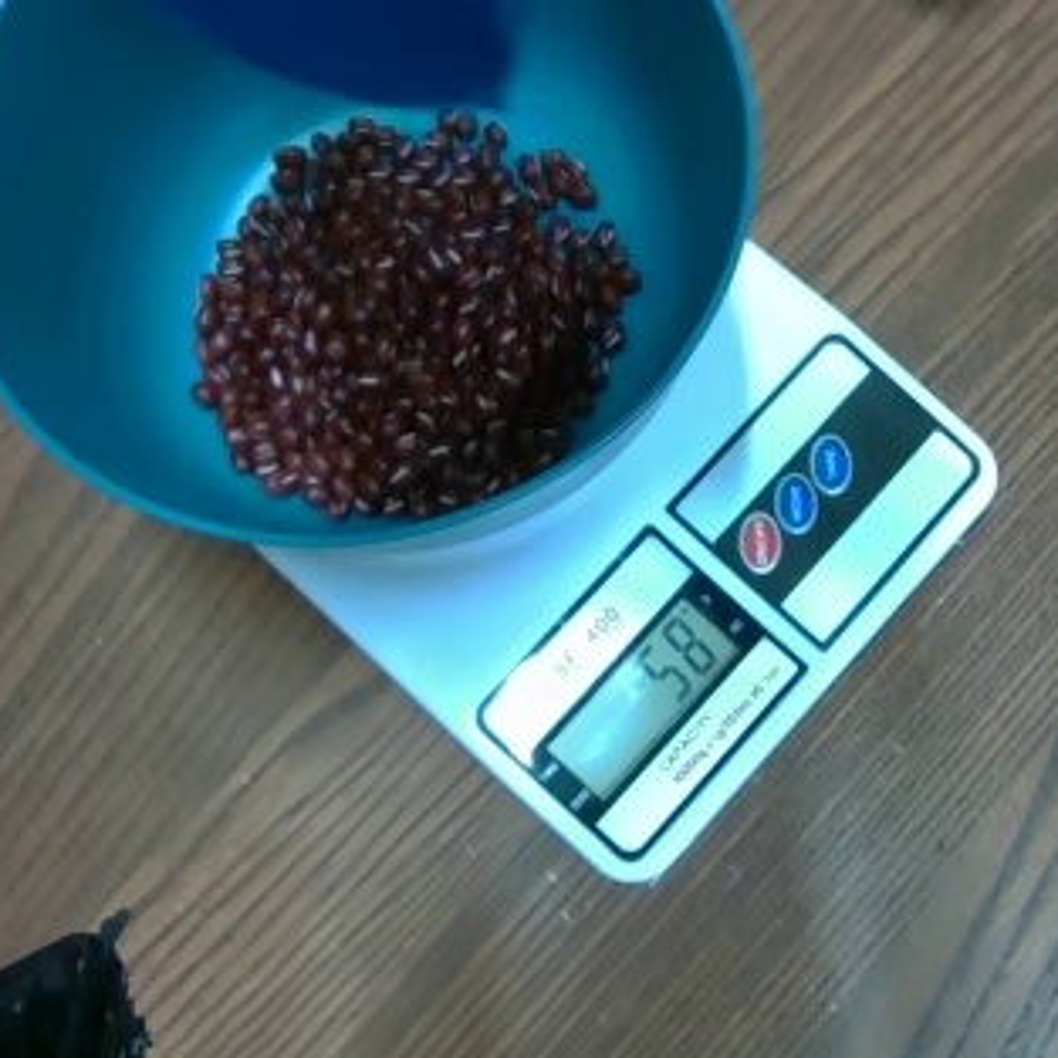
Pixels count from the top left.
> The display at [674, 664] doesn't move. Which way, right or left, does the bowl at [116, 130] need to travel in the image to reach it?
right
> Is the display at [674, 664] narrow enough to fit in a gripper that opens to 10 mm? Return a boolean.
false
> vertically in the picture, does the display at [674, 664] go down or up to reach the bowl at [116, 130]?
up
